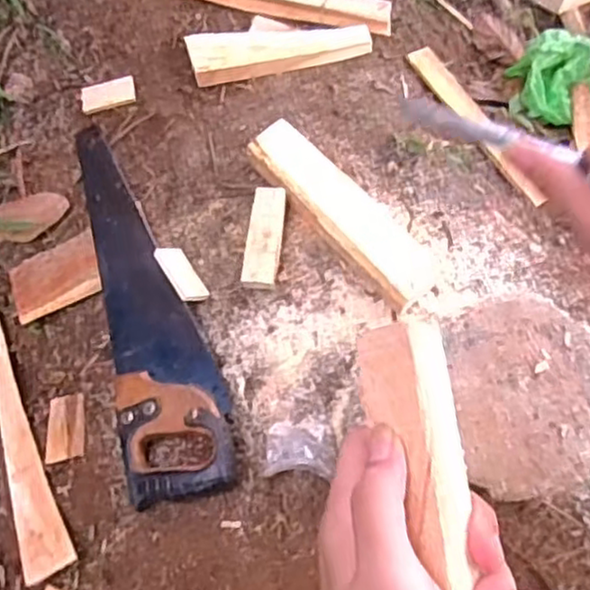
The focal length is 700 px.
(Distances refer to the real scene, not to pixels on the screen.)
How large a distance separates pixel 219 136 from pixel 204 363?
31.3 cm

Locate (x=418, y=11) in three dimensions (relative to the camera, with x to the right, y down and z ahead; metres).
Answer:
(0.196, -0.451, 1.070)

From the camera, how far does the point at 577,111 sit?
3.499 ft

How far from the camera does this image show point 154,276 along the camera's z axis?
2.666 feet

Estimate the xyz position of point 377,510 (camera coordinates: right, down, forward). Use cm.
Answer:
(3.2, 8.3, 27.1)

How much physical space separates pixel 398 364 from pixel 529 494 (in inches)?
12.64

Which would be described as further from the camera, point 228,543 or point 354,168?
point 354,168

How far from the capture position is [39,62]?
98.0 cm

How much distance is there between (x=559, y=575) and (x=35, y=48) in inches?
36.71

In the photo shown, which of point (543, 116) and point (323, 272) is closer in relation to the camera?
point (323, 272)

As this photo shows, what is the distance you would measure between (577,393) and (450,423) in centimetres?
33.5

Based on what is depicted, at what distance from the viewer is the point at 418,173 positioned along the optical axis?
880mm

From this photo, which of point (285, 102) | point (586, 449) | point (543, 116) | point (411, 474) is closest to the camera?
point (411, 474)

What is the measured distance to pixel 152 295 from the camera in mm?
810

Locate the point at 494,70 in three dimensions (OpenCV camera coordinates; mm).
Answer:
(331, -371, 1112)

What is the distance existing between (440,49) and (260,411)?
668mm

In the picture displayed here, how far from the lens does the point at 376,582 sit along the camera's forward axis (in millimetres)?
259

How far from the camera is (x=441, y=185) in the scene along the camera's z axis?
882 millimetres

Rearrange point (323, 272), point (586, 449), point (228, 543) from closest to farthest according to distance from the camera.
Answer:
point (586, 449) < point (228, 543) < point (323, 272)

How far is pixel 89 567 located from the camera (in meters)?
0.75

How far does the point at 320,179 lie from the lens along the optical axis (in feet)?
2.70

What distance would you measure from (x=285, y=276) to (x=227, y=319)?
83 millimetres

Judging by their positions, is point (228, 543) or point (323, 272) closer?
point (228, 543)
